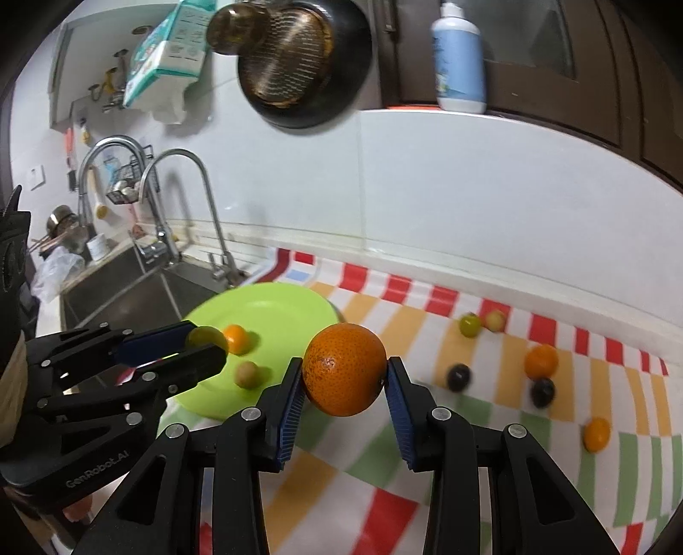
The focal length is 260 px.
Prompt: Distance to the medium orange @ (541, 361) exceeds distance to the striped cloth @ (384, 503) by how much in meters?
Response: 0.059 meters

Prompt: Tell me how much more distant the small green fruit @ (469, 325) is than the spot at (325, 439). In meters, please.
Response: 0.078 meters

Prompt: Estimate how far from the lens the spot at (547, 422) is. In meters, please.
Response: 0.180 meters

